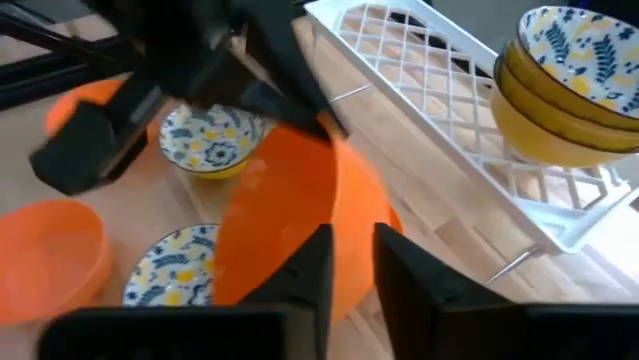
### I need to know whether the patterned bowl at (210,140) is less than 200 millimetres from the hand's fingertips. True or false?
false

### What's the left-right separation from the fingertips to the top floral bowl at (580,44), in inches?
right 7.6 inches

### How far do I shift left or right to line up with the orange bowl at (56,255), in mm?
left 296 millimetres

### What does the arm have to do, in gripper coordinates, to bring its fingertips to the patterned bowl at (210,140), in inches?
left 6.5 inches, down 1.8 inches and forward 12.8 inches

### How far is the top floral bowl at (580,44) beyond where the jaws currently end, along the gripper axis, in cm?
around 18.2 centimetres

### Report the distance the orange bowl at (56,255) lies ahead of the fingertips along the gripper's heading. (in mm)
around 193 millimetres

